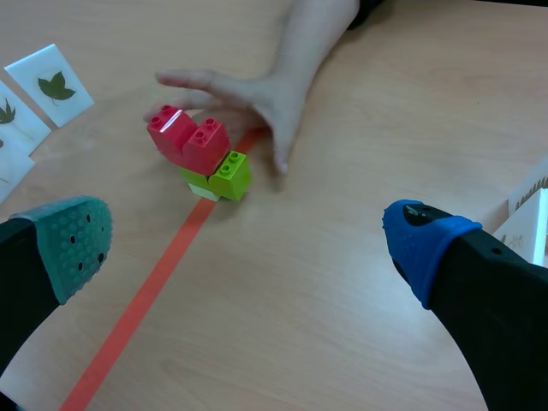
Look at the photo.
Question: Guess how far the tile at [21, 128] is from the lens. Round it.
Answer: 0.41 metres

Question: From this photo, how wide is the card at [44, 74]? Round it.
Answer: 0.06 metres

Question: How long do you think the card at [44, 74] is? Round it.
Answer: 0.09 metres

